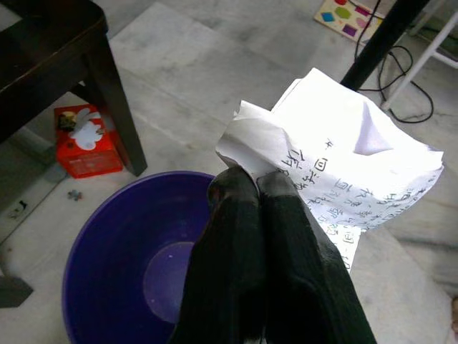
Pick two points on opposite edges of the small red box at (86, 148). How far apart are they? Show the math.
True span ≈ 15.5 cm
Endpoints: (79, 105), (91, 174)
Span in pixels = √((91 - 79)² + (174 - 105)²) = 70 px
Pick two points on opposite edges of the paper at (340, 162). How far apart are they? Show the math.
True span ≈ 6.6 cm
Endpoints: (275, 106), (399, 214)
Span in pixels = √((399 - 275)² + (214 - 106)²) = 164 px
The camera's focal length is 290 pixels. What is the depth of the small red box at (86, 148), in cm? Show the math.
Depth = focal length × true span / span in pixels = 290 × 15.5 / 70 = 64.2 cm
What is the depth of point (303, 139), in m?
0.096
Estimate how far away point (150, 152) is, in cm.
73.0
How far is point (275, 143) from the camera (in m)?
0.096
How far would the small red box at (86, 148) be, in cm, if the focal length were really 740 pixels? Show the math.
Depth = focal length × true span / span in pixels = 740 × 15.5 / 70 = 163.9 cm
